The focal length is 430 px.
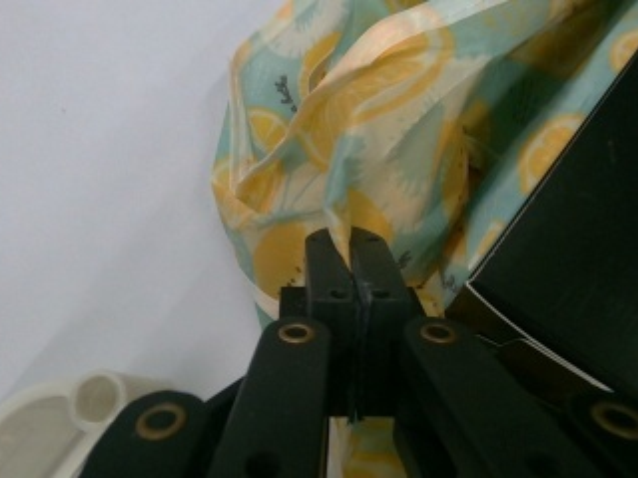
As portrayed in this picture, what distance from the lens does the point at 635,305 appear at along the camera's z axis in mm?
96

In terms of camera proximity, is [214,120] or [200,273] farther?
[214,120]

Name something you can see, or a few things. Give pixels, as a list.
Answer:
- cloth (343, 130)

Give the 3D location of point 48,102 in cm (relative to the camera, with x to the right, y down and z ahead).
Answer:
(-13.4, -6.8, 20.7)

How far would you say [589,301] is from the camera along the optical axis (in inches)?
3.84

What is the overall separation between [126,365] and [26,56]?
0.583 ft

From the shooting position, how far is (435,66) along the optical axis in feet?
0.31

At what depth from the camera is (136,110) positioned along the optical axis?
19.9cm

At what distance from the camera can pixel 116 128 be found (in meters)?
0.20

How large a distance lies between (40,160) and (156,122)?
58mm

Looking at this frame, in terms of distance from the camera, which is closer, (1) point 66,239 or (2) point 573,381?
(2) point 573,381

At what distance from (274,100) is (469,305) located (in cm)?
10.3

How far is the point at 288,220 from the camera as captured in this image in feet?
0.38

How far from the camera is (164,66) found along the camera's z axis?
8.14 inches

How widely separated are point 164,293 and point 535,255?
0.13m

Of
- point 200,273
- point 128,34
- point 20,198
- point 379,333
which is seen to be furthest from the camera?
point 128,34

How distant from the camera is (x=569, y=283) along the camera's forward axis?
0.10m

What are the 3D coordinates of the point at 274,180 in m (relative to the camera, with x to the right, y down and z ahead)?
(-0.012, -0.016, 0.118)
